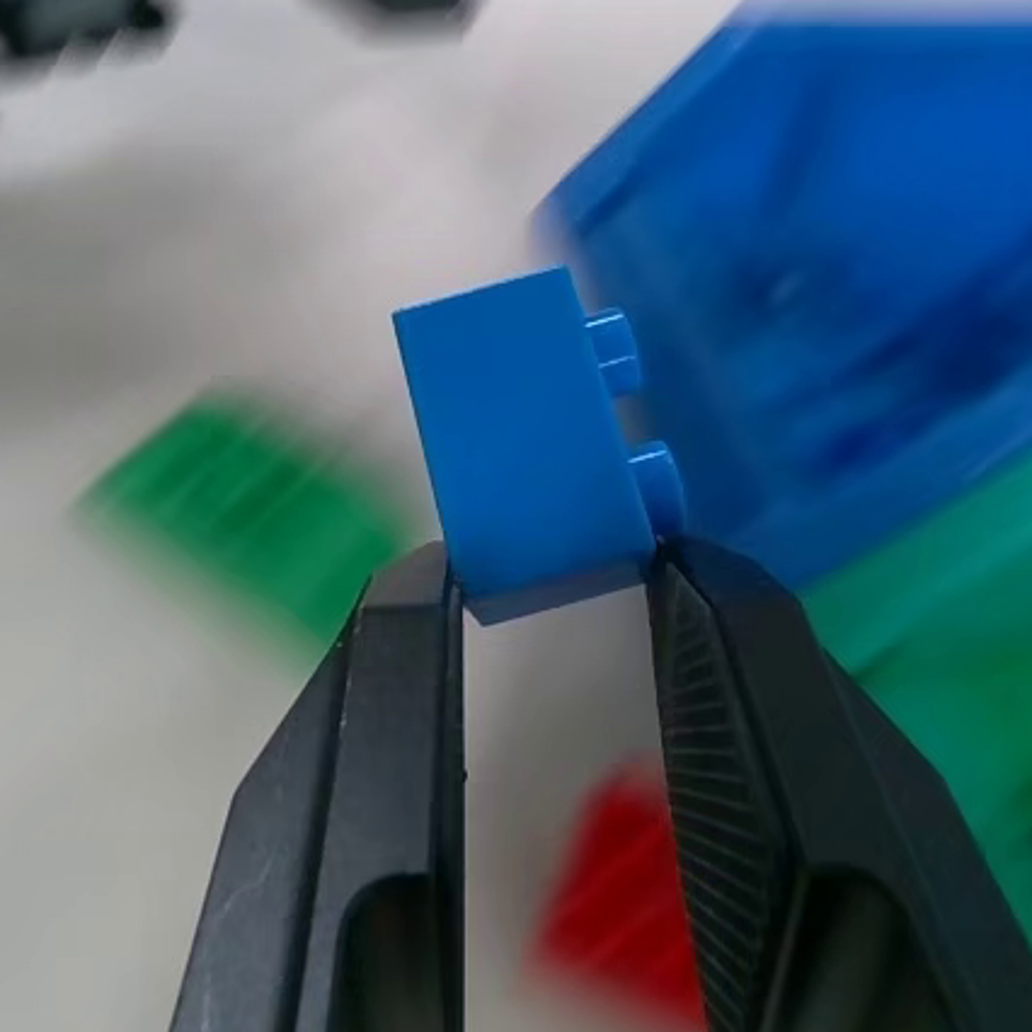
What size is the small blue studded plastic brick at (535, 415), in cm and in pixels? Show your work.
True span ≈ 3.4 cm
Opposite edges: (499, 283), (586, 596)
Span in pixels = sqrt((586 - 499)^2 + (596 - 283)^2) = 325 px
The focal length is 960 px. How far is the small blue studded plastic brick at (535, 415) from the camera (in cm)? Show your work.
Distance from the camera = focal length * true span / span in pixels = 960 * 3.4 / 325 = 10.0 cm
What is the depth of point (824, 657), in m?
0.071
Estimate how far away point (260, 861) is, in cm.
6.1
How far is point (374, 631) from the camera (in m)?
0.076
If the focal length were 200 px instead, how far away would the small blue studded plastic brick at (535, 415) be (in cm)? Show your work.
Distance from the camera = focal length * true span / span in pixels = 200 * 3.4 / 325 = 2.1 cm
